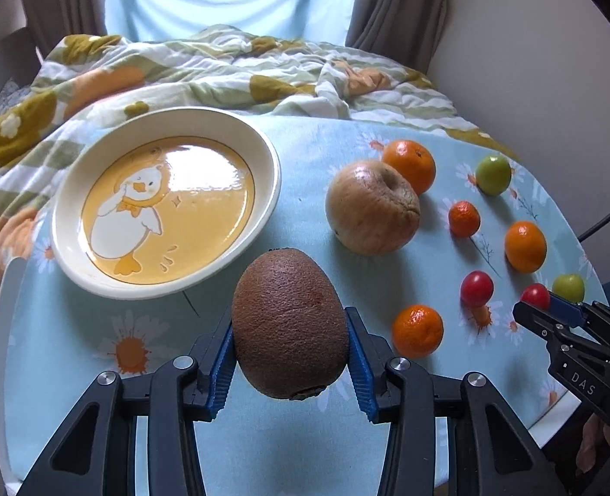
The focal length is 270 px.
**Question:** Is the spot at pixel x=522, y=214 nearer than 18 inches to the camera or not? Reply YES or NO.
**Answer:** YES

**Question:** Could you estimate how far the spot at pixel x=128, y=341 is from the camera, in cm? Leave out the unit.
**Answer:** 14.7

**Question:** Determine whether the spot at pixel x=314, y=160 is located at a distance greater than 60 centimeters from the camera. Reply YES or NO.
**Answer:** NO

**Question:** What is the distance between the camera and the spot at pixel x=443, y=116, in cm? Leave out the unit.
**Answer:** 71.3

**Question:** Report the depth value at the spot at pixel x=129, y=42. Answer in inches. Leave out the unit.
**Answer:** 21.5

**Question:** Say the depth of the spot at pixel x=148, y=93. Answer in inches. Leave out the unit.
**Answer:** 20.1

